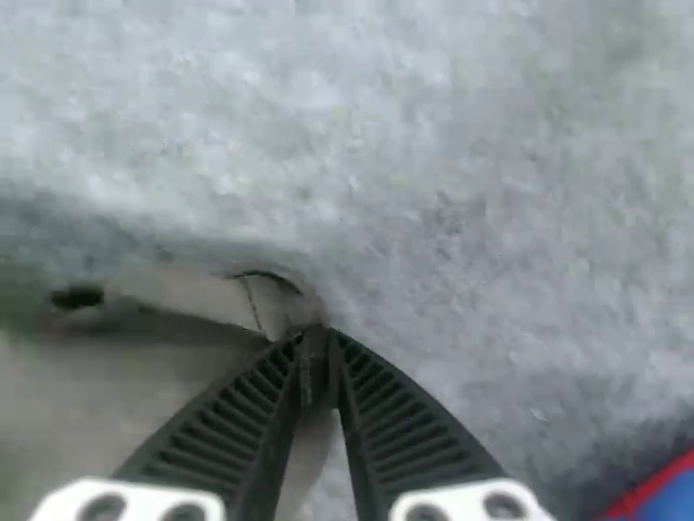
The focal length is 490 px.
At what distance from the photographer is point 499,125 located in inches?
4.96

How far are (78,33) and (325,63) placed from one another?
0.192ft

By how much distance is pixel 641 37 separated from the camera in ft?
0.407

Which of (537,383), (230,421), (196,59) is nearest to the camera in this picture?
(230,421)

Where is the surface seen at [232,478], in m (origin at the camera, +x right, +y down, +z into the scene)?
(-0.021, 0.036, 0.082)

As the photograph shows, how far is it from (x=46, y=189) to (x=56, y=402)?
0.177 feet

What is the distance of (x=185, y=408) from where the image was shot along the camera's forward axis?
96 millimetres

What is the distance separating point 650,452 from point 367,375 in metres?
0.100

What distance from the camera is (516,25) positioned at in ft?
0.398

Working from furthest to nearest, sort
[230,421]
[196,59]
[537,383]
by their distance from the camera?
[537,383]
[196,59]
[230,421]

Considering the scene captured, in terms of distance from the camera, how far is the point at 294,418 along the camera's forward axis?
0.114 metres

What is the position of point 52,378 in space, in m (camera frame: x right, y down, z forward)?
(-0.077, 0.030, 0.124)

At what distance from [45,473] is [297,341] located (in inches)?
2.99

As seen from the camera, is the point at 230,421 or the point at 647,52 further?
the point at 647,52

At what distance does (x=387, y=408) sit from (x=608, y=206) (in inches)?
3.28

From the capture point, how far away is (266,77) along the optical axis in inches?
4.73

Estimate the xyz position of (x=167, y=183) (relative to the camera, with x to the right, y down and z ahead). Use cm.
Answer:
(-4.8, -1.9, 12.4)

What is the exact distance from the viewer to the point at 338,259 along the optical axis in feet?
0.429

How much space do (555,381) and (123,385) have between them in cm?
11.8

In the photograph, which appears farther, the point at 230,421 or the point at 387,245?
the point at 387,245

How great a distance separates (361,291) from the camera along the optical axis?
0.133 m

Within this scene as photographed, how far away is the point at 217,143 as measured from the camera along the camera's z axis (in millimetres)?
123
